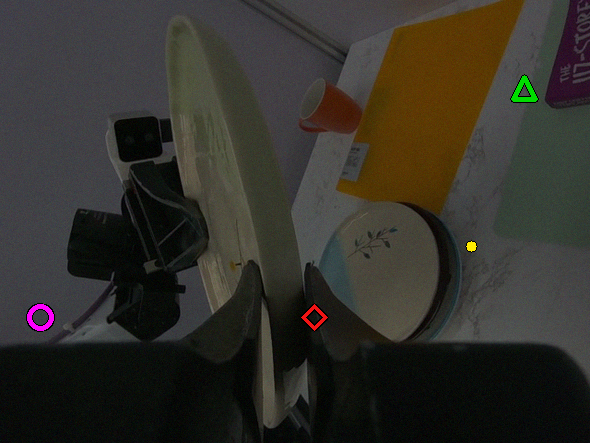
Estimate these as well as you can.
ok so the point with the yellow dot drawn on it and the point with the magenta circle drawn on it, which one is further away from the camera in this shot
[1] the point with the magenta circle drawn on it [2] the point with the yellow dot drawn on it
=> 1
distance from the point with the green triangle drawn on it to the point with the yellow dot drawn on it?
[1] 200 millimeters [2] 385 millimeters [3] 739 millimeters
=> 1
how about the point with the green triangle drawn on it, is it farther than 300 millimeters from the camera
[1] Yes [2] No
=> 1
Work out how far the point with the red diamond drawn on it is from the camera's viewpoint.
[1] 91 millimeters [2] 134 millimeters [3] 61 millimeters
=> 1
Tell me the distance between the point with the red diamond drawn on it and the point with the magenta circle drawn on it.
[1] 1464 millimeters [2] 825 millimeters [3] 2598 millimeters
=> 2
